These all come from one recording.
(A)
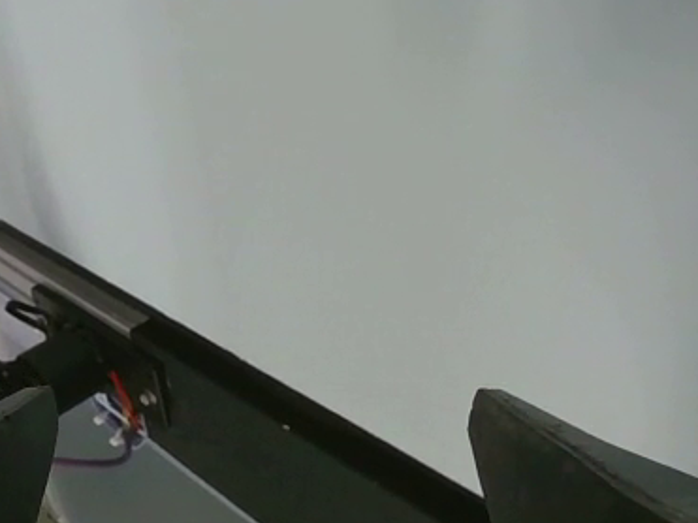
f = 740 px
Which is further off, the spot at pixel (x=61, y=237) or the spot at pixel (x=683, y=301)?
Looking at the spot at pixel (x=61, y=237) and the spot at pixel (x=683, y=301), the one further back is the spot at pixel (x=61, y=237).

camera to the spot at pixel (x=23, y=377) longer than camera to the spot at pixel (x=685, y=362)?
yes

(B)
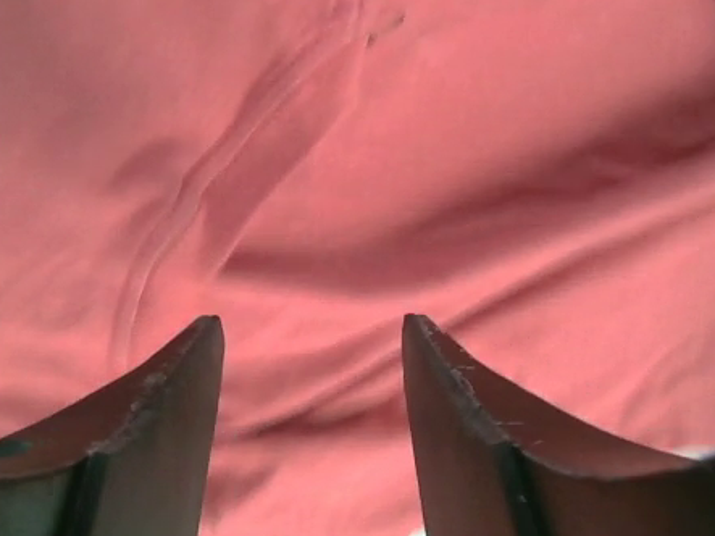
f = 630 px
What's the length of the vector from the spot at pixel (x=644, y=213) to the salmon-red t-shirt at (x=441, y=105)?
The actual distance between the spot at pixel (x=644, y=213) and the salmon-red t-shirt at (x=441, y=105) is close to 0.115 metres.

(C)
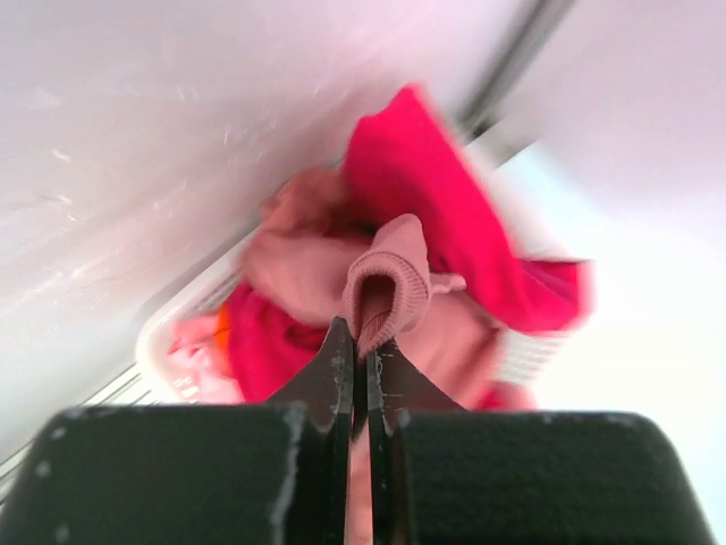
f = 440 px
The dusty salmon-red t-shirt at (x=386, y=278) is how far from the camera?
Looking through the camera, the dusty salmon-red t-shirt at (x=386, y=278) is about 0.124 metres away.

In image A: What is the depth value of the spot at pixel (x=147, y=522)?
The camera is separated from the spot at pixel (x=147, y=522) by 0.736 metres.

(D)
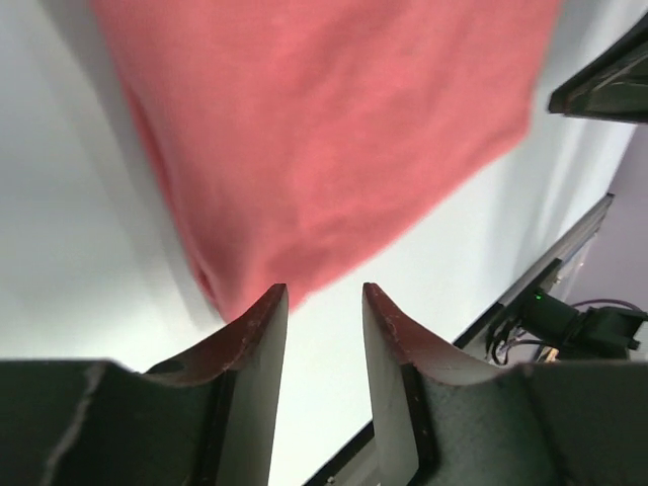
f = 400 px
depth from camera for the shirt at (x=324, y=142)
Seen from the camera, the shirt at (x=324, y=142) lies at a depth of 0.155 metres.

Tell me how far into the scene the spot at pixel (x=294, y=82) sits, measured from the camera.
The distance between the lens and the spot at pixel (x=294, y=82) is 0.133 metres.

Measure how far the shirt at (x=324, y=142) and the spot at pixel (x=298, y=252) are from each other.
Measured in 3D, the distance from the shirt at (x=324, y=142) to the spot at pixel (x=298, y=252) is 0.049 metres.

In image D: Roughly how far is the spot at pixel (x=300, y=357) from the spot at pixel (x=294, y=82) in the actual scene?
In the real scene, the spot at pixel (x=300, y=357) and the spot at pixel (x=294, y=82) are separated by 0.159 metres, point to point.

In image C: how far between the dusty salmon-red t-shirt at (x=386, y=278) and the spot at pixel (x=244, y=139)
The distance from the dusty salmon-red t-shirt at (x=386, y=278) to the spot at pixel (x=244, y=139) is 0.176 metres.

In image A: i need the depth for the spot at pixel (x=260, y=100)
The z-distance from the camera to the spot at pixel (x=260, y=100) is 0.369 metres.

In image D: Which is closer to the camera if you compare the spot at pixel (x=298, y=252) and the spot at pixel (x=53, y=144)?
Between the spot at pixel (x=298, y=252) and the spot at pixel (x=53, y=144), the lens is nearest to the spot at pixel (x=53, y=144).

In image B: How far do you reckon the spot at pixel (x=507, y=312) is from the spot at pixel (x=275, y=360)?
Straight-line distance, the spot at pixel (x=507, y=312) to the spot at pixel (x=275, y=360): 0.105 metres.

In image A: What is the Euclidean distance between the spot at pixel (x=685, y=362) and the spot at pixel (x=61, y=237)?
The vector from the spot at pixel (x=685, y=362) to the spot at pixel (x=61, y=237) has a length of 0.496 metres.

